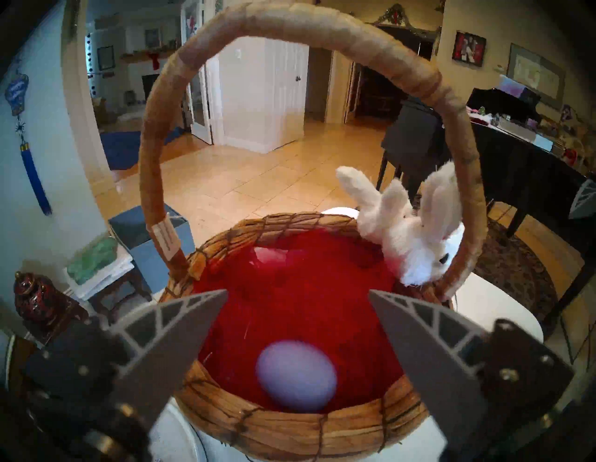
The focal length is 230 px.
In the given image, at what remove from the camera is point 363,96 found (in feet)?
15.95

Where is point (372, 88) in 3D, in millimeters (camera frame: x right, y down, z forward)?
(1653, -3177, 4674)

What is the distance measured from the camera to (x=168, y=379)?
0.07 meters

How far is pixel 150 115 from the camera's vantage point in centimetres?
9.7

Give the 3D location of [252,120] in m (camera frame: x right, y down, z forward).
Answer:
(-0.586, -1.447, 2.852)

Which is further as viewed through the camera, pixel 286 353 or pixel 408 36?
pixel 408 36

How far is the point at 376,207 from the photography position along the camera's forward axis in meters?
0.21

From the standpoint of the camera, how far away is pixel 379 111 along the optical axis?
4.91 meters

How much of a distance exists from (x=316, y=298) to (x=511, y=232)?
2.47 meters

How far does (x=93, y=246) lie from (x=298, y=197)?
1.59 m

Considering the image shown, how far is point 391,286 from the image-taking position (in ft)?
0.67

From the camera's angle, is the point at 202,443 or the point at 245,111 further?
the point at 245,111

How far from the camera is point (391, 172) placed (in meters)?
2.75

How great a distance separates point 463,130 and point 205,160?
9.977ft

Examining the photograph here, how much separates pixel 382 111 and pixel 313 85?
167.1cm

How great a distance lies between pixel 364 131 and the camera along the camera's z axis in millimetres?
4374

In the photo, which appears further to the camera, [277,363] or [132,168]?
[132,168]

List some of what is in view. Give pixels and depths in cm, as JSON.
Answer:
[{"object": "lavender egg", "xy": [296, 376], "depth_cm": 12.1}, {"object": "wicker basket", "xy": [289, 428], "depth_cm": 10.1}]
